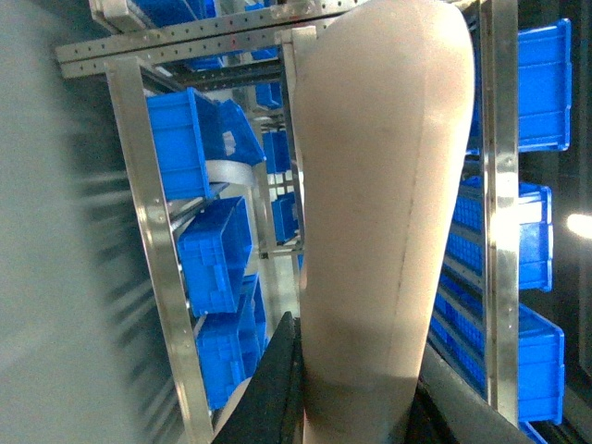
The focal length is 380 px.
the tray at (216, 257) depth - 134 centimeters
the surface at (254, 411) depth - 6 centimeters
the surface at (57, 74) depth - 130 centimeters
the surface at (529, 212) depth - 131 centimeters
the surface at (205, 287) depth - 138 centimeters
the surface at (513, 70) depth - 108 centimeters
